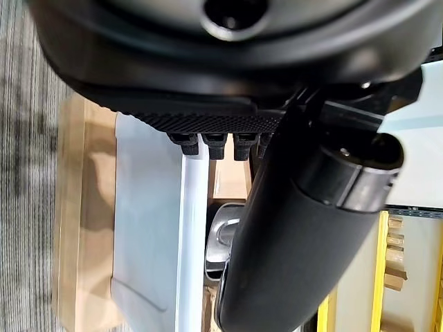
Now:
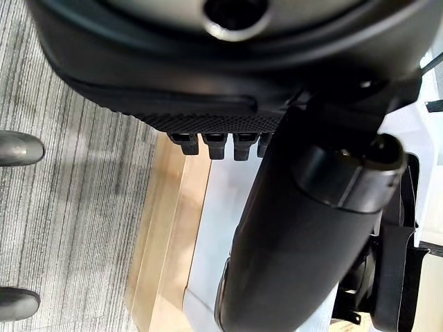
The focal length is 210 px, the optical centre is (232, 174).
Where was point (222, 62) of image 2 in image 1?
on the gripper
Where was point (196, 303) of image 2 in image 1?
[121, 288]
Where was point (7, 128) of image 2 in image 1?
out of view
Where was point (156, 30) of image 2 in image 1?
on the gripper
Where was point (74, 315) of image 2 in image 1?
out of view
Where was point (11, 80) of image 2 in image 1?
out of view
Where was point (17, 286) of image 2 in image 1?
out of view
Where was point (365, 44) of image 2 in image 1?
on the gripper
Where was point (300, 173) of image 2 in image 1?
on the gripper
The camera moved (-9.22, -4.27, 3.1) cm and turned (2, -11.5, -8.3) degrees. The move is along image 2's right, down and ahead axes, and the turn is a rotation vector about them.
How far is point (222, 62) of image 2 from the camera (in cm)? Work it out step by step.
Same point in image 1: it moves with the camera, so can't triangulate
Estimated depth ≈ 4.9 cm
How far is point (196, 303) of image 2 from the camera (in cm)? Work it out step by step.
Same point in image 1: (121, 288)
Lens distortion: small
Without the rotation = (121, 288) rotated by (-2, 11.5, 8.3) degrees = (155, 274)
Shift in x = 155 - 196 = -41 px
Pixels from centre = 155 - 232 = -77 px
Depth = (focal length × move right - pixels from centre × move ahead) / shift = (210 × (-9.22) - (-77) × 3.1) / (-41) = (-1936.2 - (-238.7)) / (-41) = -1697.5 / (-41) = 41.4 cm
